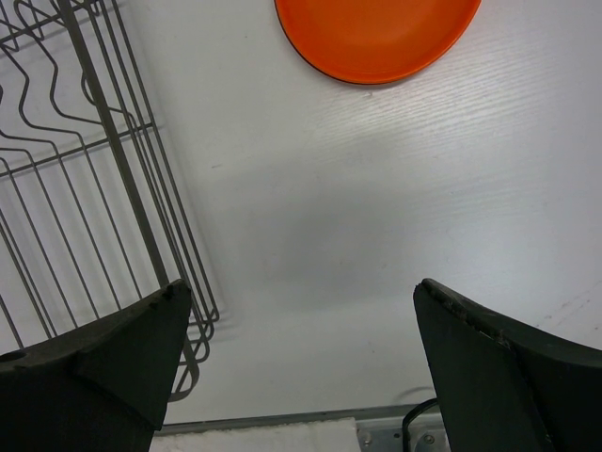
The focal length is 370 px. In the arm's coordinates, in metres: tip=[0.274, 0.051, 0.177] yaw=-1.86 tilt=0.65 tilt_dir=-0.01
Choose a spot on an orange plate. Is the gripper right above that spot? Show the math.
Orange plate: pixel (360, 41)
Spot straight below the gripper: (345, 210)
Offset right in the image: about 0.011 m
Offset up in the image: about 0.133 m
Image right, in the arm's axes = (cos(yaw), sin(yaw)) = (cos(-1.86), sin(-1.86)) = (-0.285, -0.958)
Image up, in the arm's axes = (-sin(yaw), cos(yaw)) = (0.958, -0.285)
Move = offset right * image right + offset up * image up = 0.011 * (-0.285, -0.958) + 0.133 * (0.958, -0.285) = (0.124, -0.048) m
Goal = tip + move = (0.274, 0.051) + (0.124, -0.048) = (0.398, 0.003) m
Distance to move = sqrt(0.124^2 + (-0.048)^2) = 0.133 m
Lined up (within 0.02 m)? 0.133 >= 0.02, so no
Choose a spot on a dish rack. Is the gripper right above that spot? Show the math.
Dish rack: pixel (97, 231)
Spot straight below the gripper: (345, 210)
Offset right in the image: about -0.253 m
Offset up in the image: about -0.028 m
Image right, in the arm's axes = (cos(yaw), sin(yaw)) = (cos(-1.86), sin(-1.86)) = (-0.285, -0.958)
Image up, in the arm's axes = (-sin(yaw), cos(yaw)) = (0.958, -0.285)
Move = offset right * image right + offset up * image up = -0.253 * (-0.285, -0.958) + (-0.028) * (0.958, -0.285) = (0.045, 0.250) m
Goal = tip + move = (0.274, 0.051) + (0.045, 0.250) = (0.319, 0.301) m
Distance to move = sqrt(0.045^2 + 0.250^2) = 0.254 m
Lined up (within 0.02 m)? 0.254 >= 0.02, so no
